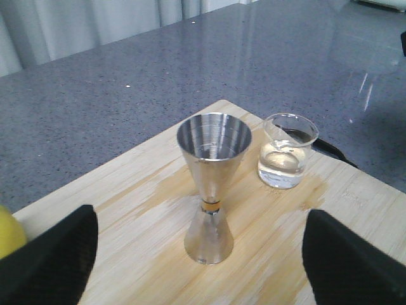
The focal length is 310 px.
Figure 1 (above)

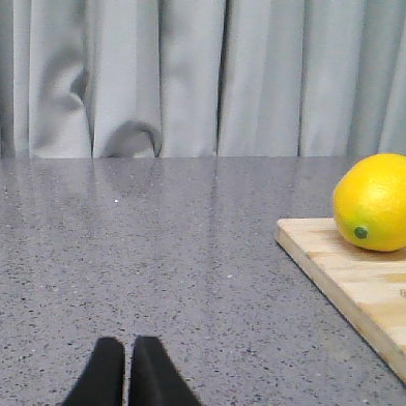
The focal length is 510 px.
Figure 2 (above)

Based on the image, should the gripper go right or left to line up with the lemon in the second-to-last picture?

left

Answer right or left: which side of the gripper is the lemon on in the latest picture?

right

